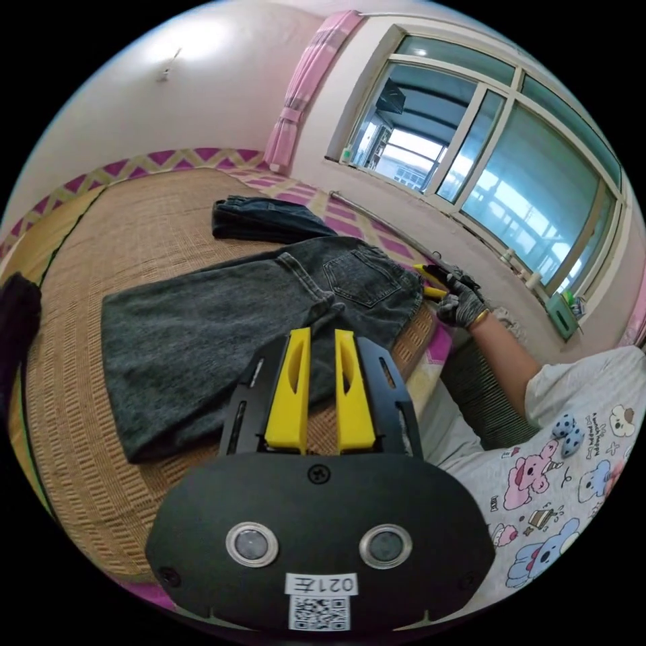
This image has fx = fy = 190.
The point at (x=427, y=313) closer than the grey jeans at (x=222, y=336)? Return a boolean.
False
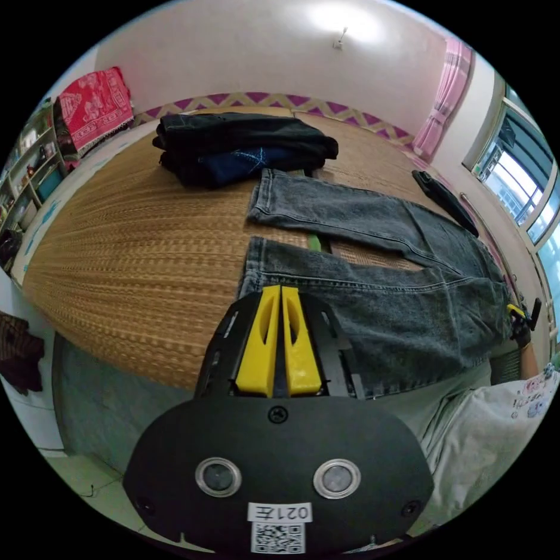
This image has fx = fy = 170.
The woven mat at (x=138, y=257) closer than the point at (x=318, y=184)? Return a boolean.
True
